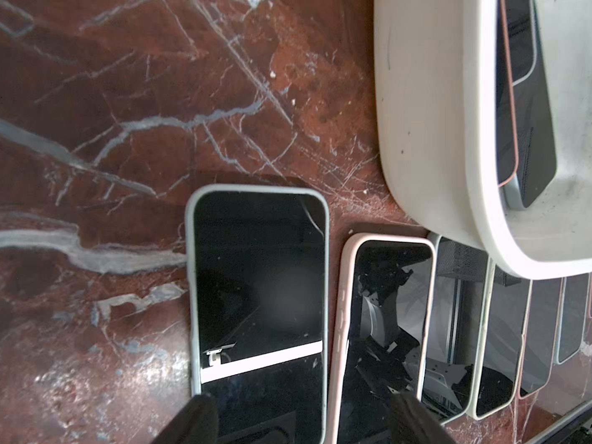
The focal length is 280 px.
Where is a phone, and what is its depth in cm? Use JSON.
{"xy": [258, 230], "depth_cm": 14.0}
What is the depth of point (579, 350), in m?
0.394
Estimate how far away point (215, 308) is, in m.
0.135
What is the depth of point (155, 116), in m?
0.119
